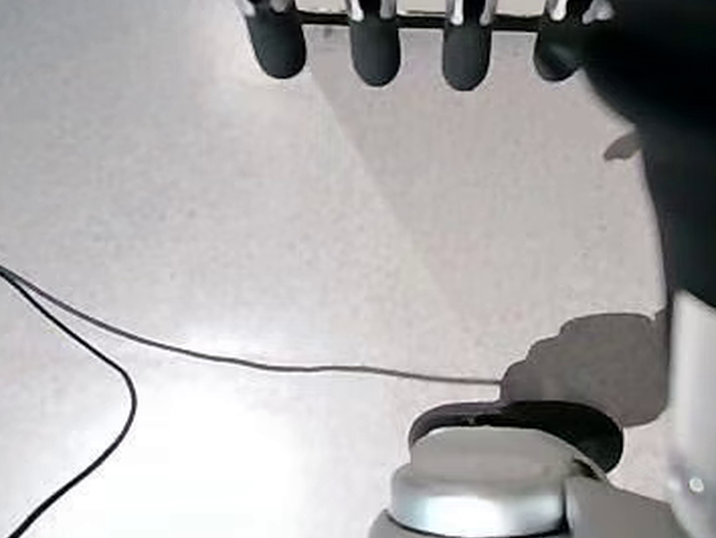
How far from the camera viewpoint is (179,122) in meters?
0.701

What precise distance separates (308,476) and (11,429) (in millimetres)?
289

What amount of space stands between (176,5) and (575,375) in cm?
59.2

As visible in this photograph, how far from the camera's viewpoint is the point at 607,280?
60.9cm

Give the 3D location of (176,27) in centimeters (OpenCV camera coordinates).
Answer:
(-19.7, -26.8, 72.9)

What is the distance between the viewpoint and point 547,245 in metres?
0.629

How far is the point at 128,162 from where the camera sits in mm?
694

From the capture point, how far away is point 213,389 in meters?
0.621

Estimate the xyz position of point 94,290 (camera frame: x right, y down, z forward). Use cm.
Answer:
(-26.2, 2.2, 66.0)

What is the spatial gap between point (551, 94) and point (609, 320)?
254 millimetres

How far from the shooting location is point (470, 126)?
0.670 m

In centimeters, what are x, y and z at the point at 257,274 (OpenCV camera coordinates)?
(-10.0, 0.5, 64.8)

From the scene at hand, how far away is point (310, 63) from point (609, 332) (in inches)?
17.03

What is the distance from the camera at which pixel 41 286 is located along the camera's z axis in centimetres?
66.8

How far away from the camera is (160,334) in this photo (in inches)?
25.24

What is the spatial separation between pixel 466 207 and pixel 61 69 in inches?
18.35

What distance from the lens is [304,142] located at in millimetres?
683

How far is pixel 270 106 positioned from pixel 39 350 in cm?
34.0
